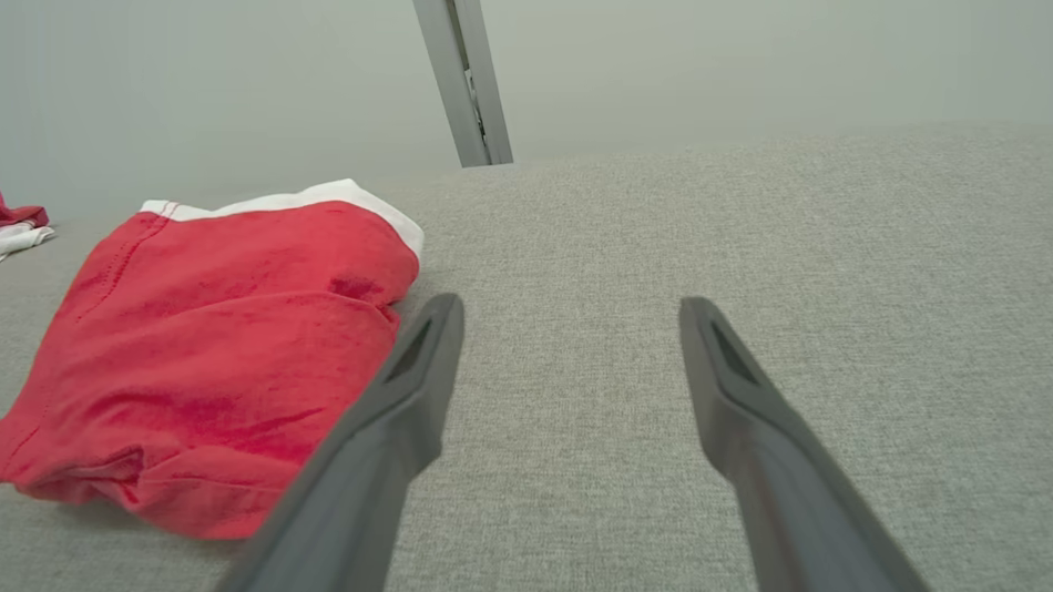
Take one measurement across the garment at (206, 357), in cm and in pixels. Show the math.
Real span ~ 15.5 cm
Opposite edges: (121, 504), (303, 192)
Span in pixels = sqrt((303 - 121)**2 + (504 - 192)**2) = 361 px
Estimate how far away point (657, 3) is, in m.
0.638
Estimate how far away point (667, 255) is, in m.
0.293
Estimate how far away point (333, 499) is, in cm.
6.5
